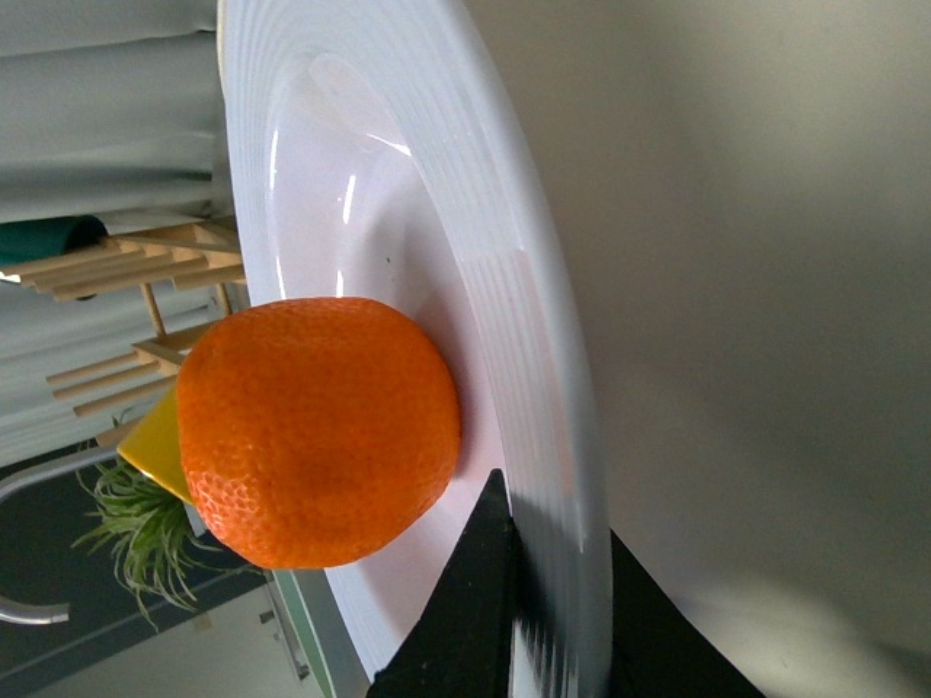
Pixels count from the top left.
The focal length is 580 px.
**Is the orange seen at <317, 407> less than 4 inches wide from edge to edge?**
yes

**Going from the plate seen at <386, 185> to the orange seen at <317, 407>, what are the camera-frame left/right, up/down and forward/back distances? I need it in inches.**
left 0.4 inches; down 2.2 inches; back 1.0 inches

